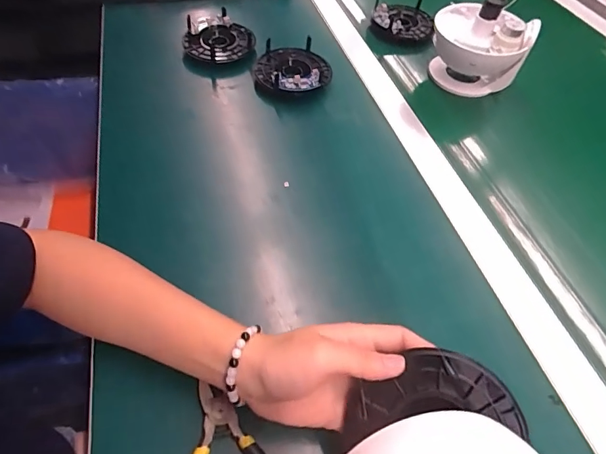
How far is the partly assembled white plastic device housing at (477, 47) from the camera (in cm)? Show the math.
Edge pixels: (432, 36), (538, 36)
True size ≈ 14.1 cm
Size in the image = 538 − 432 = 106 px
Focal length ≈ 410 px
Depth = focal length × true size / size in the image = 410 × 14.1 / 106 = 54.5 cm
